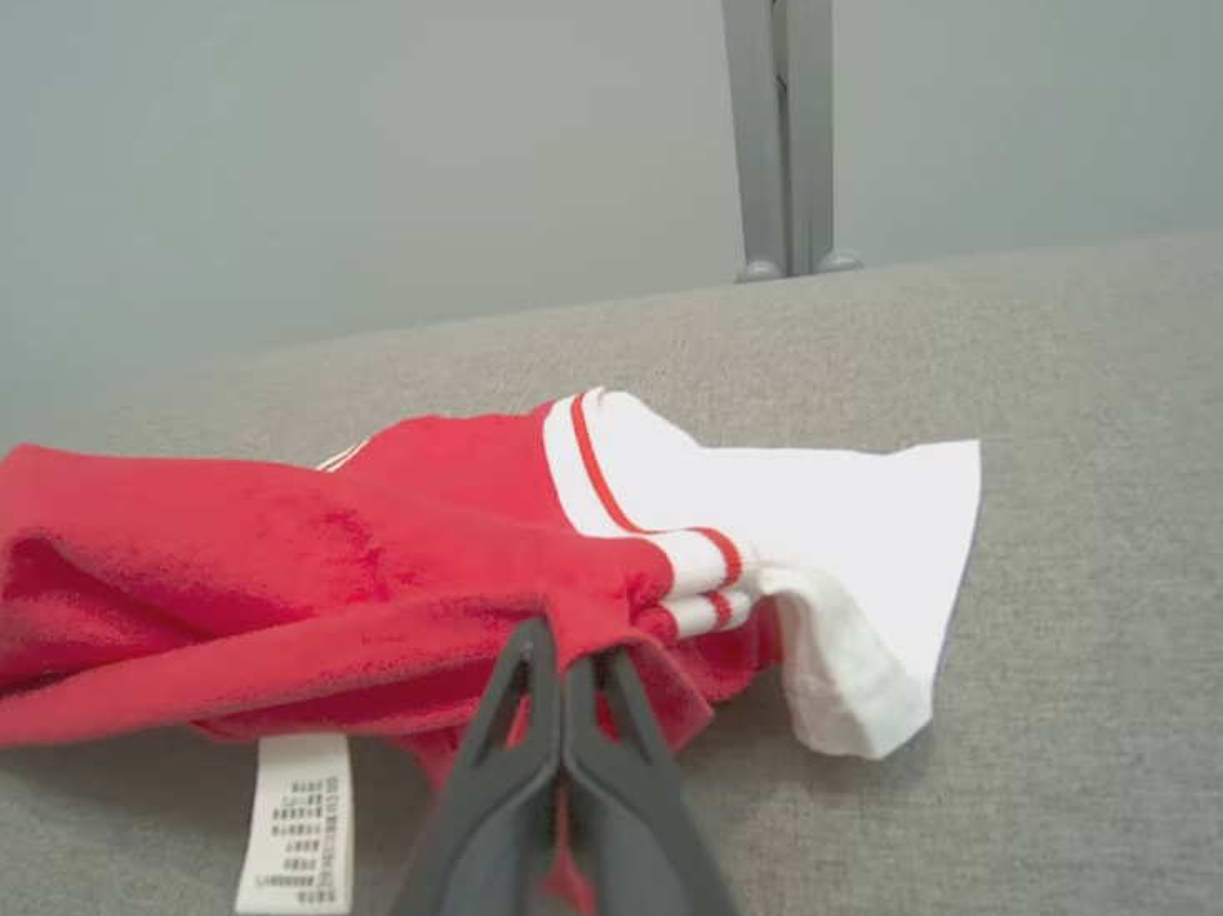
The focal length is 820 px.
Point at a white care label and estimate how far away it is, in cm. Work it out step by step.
Location: (292, 885)
Endpoints: (293, 915), (296, 735)
Span in the image = sqrt((296 - 293)^2 + (915 - 735)^2) = 180 px
Physical span ≈ 3.0 cm
Depth = focal length * physical span / span in the image = 820 * 3.0 / 180 = 13.7 cm
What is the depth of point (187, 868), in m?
0.20
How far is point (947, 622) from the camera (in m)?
0.19
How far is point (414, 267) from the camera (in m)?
0.78
